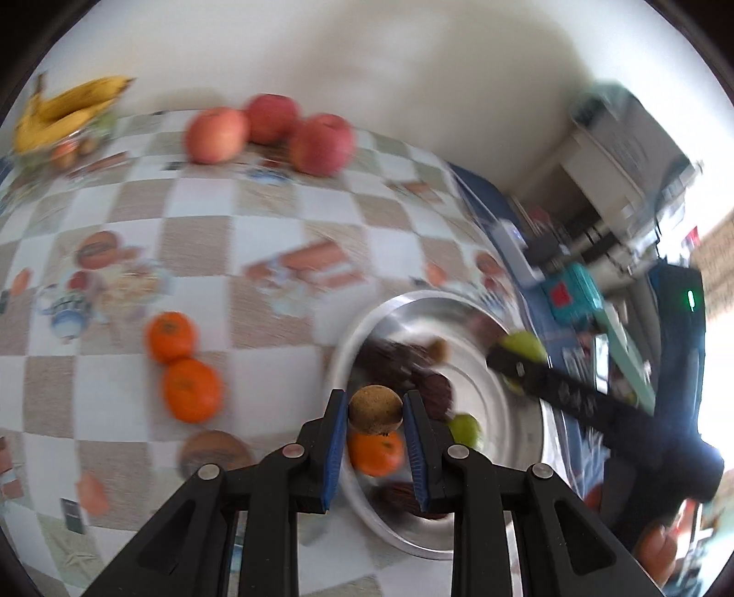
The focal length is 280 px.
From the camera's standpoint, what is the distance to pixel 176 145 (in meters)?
0.238

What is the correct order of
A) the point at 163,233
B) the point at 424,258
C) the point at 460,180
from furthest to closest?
the point at 460,180, the point at 424,258, the point at 163,233

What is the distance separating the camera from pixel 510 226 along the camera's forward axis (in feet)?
1.422

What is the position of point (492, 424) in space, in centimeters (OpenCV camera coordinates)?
(12.5, 10.5, 26.0)

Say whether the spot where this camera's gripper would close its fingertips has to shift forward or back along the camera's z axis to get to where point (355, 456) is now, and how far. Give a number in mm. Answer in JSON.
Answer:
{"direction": "forward", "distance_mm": 42}

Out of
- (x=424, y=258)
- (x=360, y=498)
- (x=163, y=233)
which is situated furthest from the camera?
(x=424, y=258)

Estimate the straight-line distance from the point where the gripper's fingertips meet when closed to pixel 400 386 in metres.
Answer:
0.085

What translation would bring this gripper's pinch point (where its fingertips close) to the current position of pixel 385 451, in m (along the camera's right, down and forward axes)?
(0.009, 0.050, 0.042)

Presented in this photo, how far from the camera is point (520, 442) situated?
25.1 centimetres

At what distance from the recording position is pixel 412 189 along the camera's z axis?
0.388m

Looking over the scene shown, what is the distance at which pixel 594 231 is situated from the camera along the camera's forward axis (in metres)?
0.433

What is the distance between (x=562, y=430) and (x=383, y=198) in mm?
395

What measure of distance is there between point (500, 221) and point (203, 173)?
0.445 meters

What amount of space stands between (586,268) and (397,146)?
1.434ft

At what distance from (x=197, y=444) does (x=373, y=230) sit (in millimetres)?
256

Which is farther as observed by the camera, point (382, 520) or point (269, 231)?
point (269, 231)

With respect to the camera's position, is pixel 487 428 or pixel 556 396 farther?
pixel 487 428

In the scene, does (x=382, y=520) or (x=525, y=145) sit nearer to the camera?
(x=382, y=520)

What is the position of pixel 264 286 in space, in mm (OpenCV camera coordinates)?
(-87, -29, 216)

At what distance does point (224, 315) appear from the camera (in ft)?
0.633

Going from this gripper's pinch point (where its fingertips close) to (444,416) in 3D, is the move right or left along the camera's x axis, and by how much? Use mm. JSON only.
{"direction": "right", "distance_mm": 56}

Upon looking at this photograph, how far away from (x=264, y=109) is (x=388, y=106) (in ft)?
0.758

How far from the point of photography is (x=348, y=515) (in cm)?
16.8

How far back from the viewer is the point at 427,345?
0.253 m

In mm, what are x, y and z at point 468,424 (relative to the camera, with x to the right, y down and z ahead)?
(76, 80, 203)

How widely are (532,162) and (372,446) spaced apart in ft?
2.337

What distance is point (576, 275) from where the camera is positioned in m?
0.382
